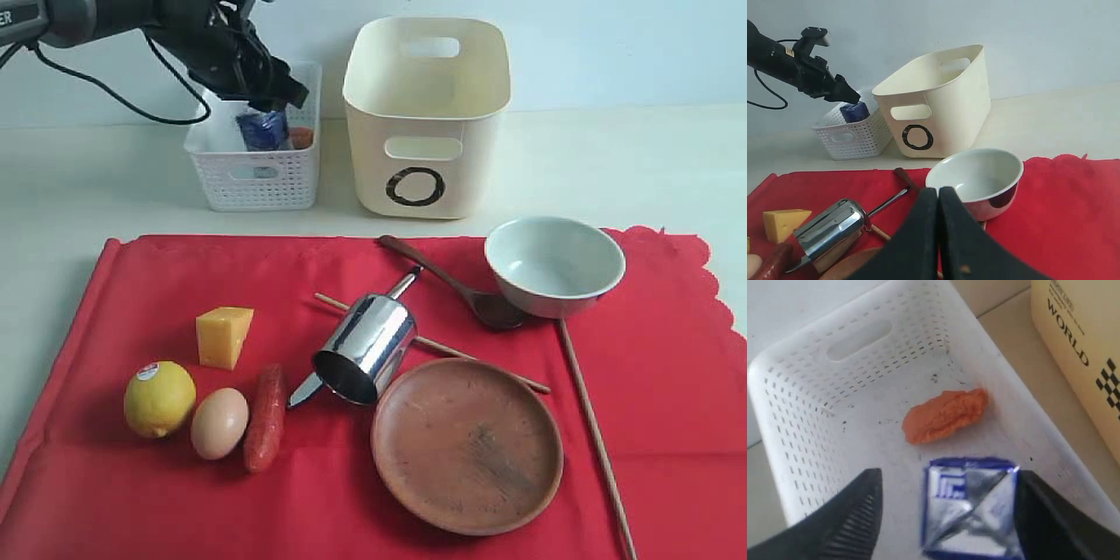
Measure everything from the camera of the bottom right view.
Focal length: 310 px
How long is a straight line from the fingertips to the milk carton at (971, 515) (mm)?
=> 26 mm
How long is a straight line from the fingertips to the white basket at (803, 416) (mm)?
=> 165 mm
